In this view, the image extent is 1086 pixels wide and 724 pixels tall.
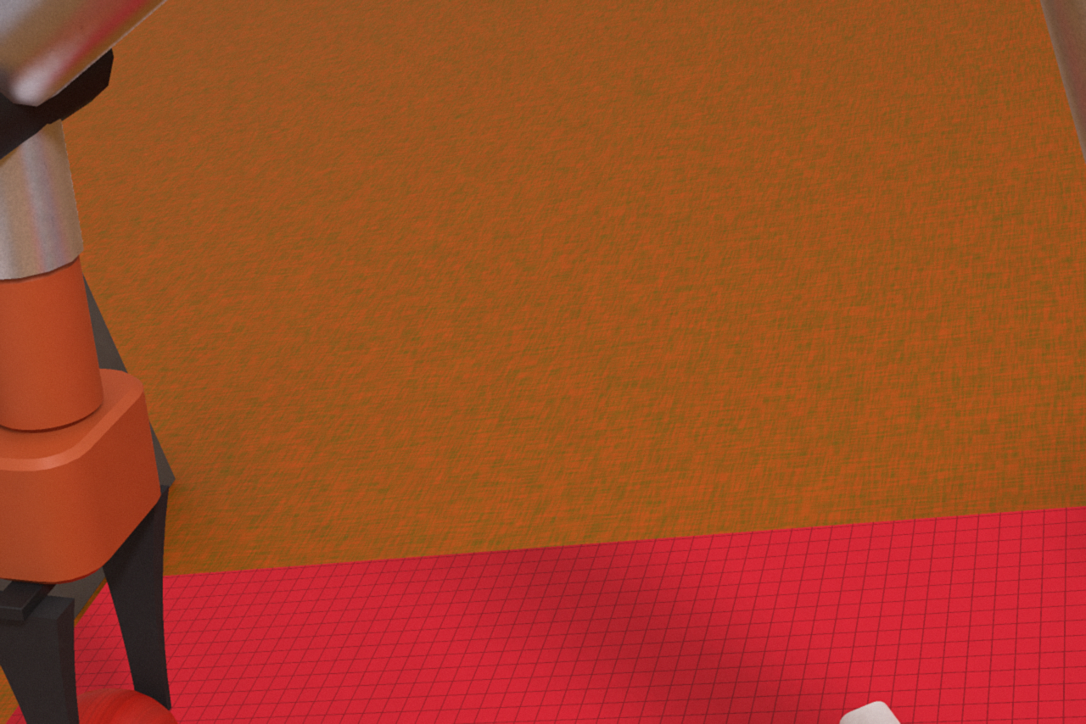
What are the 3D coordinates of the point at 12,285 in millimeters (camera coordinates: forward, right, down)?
(623, -186, -27)

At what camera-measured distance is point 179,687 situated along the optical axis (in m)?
0.981

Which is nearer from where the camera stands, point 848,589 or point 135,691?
point 135,691

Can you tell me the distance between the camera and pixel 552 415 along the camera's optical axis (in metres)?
2.641

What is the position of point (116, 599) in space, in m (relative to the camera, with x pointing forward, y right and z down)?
(0.748, -0.179, 0.100)

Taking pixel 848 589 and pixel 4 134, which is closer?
pixel 4 134

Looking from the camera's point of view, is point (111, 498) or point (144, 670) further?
point (144, 670)

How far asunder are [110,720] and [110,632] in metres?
0.334

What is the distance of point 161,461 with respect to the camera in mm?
2760

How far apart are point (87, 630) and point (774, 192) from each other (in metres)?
2.200

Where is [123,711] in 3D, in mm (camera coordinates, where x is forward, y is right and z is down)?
(729, -172, 143)

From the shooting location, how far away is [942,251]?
2746 millimetres

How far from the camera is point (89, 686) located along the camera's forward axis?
1.006 m

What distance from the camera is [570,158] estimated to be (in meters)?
3.497

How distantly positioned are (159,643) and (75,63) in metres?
0.289

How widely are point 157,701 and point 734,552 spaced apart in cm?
32.9

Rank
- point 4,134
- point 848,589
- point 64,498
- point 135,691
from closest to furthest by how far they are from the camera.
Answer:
point 4,134 → point 64,498 → point 135,691 → point 848,589

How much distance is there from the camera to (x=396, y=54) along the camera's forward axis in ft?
14.460

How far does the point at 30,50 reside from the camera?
1.813 feet

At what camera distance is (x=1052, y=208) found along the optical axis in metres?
2.768

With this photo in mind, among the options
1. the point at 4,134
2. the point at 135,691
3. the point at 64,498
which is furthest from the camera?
the point at 135,691

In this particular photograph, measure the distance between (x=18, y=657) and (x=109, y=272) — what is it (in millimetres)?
3090

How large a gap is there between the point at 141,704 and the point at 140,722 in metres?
0.012
